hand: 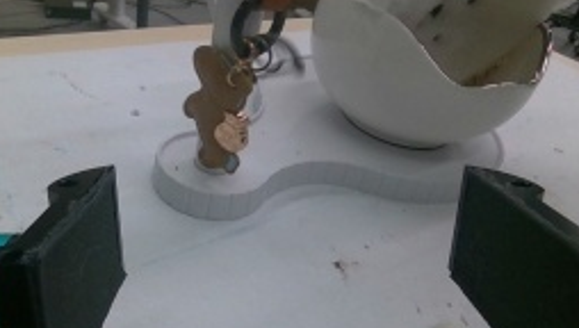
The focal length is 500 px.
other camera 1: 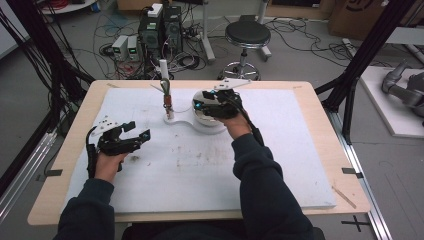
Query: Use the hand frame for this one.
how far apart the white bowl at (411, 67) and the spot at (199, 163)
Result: The estimated distance from the spot at (199, 163) to the white bowl at (411, 67) is 11.7 centimetres.
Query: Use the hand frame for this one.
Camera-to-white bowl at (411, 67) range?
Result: The depth of the white bowl at (411, 67) is 25.9 centimetres.
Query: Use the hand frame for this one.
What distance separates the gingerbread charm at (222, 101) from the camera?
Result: The gingerbread charm at (222, 101) is at a depth of 22.1 centimetres.
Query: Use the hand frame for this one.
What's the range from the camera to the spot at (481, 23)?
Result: Judging by eye, the spot at (481, 23) is 30.8 centimetres from the camera.
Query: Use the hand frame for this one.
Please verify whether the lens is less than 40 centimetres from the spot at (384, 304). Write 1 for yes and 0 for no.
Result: 1
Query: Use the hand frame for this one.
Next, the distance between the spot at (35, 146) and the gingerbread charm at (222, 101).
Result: The segment joining the spot at (35, 146) and the gingerbread charm at (222, 101) has a length of 11.0 centimetres.
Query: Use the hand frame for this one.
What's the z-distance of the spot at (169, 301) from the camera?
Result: The range from the camera to the spot at (169, 301) is 19.0 centimetres.
